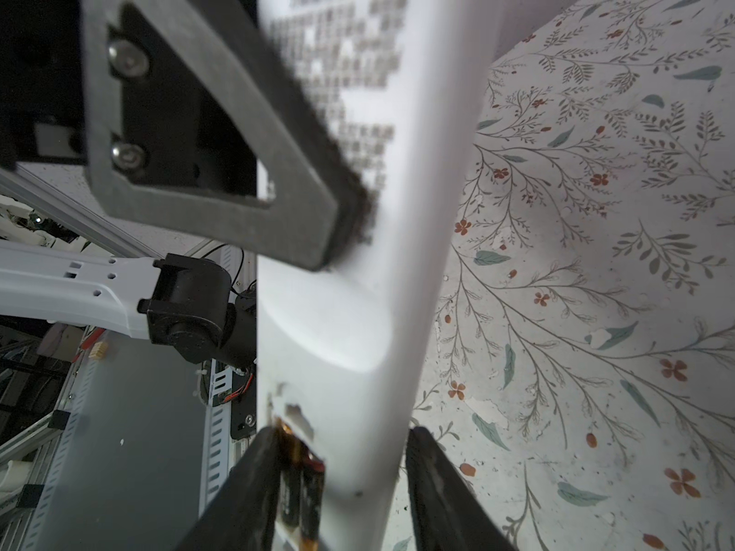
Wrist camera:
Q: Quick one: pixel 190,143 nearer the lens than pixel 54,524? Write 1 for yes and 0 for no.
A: 1
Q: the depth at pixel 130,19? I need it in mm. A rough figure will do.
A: Its depth is about 60 mm.
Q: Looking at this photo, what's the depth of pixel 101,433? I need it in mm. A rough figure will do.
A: Roughly 471 mm.
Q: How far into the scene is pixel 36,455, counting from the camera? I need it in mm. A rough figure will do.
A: 532 mm, roughly.
